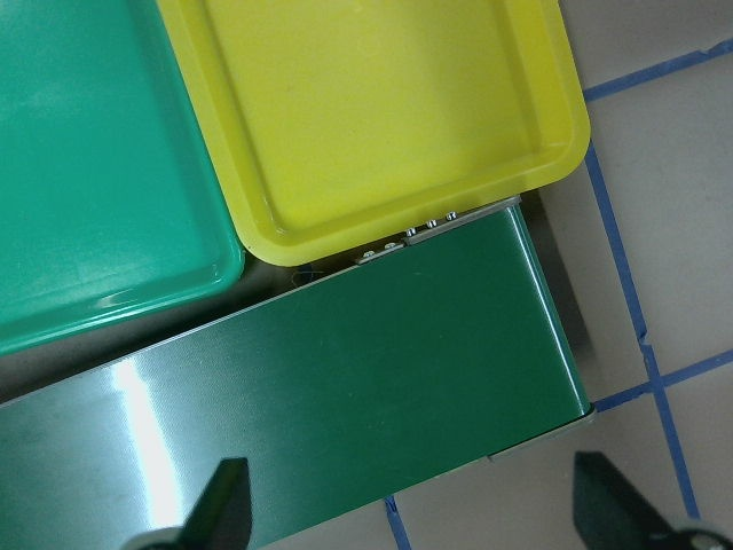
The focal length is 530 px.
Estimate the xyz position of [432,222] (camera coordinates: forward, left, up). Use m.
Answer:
(0.347, -0.041, 0.034)

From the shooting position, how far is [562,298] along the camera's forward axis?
1.389 ft

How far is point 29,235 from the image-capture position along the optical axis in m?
0.388

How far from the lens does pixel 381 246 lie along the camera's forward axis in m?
0.397

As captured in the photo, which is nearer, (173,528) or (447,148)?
(173,528)

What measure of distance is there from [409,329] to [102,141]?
0.259m

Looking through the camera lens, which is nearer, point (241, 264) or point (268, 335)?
point (268, 335)

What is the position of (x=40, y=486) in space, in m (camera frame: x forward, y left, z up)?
(0.337, 0.209, -0.134)

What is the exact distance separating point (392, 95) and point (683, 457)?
15.00 inches

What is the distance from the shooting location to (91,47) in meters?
0.379

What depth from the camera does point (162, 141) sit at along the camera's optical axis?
0.388 metres

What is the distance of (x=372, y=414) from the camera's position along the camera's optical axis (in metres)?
0.349

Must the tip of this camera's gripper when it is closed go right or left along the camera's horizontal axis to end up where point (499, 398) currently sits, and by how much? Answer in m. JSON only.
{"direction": "right", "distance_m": 0.075}

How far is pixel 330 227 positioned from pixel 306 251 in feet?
0.095

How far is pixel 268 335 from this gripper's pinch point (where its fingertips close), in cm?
19.6

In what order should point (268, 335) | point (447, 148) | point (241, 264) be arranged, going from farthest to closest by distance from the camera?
point (447, 148) > point (241, 264) > point (268, 335)

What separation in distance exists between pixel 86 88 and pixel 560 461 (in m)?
0.463

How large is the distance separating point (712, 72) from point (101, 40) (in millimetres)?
463

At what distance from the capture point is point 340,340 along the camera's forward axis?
0.344 m

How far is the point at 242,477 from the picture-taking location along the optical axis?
0.139 metres

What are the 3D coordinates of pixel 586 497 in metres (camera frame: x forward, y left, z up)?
(0.136, -0.056, -0.057)

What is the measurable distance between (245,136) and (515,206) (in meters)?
0.198

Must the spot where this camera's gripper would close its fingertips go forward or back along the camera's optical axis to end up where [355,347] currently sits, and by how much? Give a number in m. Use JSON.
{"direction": "forward", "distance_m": 0.185}

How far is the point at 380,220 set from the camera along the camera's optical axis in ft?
1.240

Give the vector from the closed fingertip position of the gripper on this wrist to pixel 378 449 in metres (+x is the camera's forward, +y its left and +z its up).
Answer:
(0.191, 0.005, -0.057)

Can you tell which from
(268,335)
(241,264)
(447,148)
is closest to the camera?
(268,335)

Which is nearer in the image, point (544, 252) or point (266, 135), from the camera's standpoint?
point (266, 135)
